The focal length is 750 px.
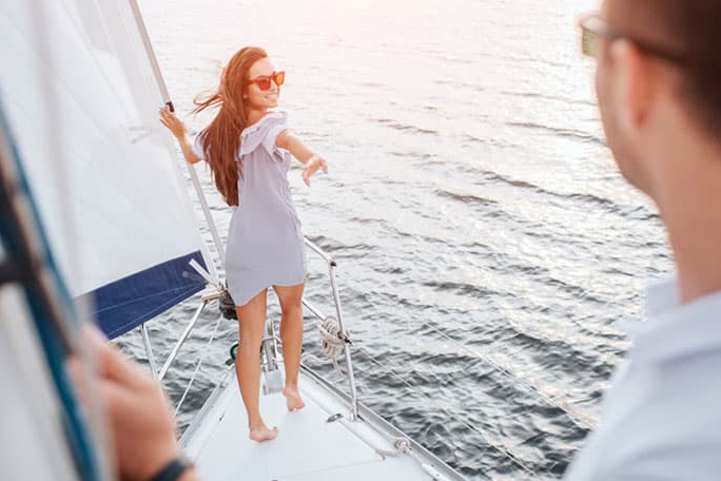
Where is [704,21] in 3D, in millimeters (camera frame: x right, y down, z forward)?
(266, -169, 580)

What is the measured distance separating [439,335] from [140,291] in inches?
201

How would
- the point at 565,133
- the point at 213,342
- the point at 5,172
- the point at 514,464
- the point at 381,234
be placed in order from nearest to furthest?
the point at 5,172 < the point at 514,464 < the point at 213,342 < the point at 381,234 < the point at 565,133

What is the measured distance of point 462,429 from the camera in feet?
20.2

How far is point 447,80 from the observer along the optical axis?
18434mm

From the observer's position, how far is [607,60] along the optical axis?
700mm

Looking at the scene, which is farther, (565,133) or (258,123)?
(565,133)

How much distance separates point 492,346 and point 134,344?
377cm

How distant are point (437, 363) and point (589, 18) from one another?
661 cm

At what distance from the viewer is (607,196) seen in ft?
36.9

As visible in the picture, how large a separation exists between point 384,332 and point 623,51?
7324 mm

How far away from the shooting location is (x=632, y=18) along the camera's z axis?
2.16 ft

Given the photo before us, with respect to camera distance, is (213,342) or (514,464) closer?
(514,464)

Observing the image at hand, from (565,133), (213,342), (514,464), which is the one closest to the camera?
(514,464)

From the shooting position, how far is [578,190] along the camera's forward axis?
456 inches

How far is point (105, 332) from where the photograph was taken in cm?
298

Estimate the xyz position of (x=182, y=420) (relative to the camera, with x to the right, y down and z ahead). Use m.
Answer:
(-1.53, 1.55, 6.47)

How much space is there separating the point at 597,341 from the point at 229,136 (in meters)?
5.54

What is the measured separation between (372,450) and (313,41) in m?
21.6

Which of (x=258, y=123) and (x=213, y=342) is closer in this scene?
(x=258, y=123)

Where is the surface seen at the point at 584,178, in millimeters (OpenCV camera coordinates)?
(3599, -991, 12034)

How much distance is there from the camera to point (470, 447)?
5.92 metres

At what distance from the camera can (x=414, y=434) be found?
6124 mm
